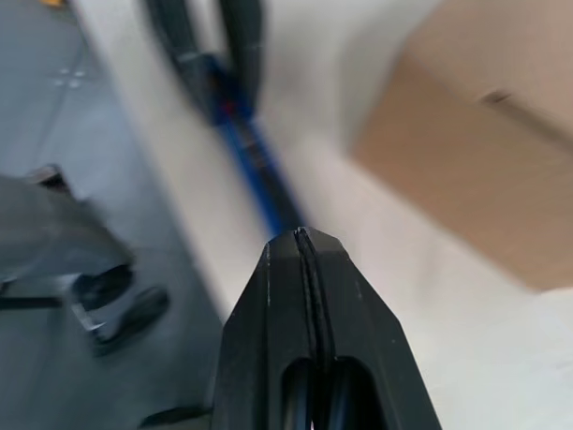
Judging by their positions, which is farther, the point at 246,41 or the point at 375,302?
the point at 246,41

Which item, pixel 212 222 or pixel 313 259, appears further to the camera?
pixel 212 222

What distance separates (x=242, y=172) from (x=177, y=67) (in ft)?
0.158

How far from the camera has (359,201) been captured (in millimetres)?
157

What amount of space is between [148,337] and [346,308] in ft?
2.837

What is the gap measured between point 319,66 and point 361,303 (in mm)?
146

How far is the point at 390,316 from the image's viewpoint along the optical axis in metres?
0.066

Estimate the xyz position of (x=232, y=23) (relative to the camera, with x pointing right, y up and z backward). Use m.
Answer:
(-0.021, 0.073, -0.138)

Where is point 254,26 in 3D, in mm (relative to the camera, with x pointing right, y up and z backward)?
(-13, 72, -139)

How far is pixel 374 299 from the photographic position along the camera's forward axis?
0.068 metres

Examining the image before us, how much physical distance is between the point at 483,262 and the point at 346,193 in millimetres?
63

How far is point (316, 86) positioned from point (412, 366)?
0.146 metres

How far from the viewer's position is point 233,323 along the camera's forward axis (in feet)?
0.207

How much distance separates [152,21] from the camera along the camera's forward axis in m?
0.138

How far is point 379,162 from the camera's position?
0.509ft

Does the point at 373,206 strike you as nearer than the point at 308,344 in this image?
No

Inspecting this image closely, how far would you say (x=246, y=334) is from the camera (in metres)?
0.060

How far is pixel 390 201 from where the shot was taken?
16.0cm

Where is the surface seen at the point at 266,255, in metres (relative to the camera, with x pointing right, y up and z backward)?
(-0.004, -0.008, -0.076)

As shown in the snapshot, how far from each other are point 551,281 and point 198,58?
0.530 feet

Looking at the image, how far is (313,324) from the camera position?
0.063 metres
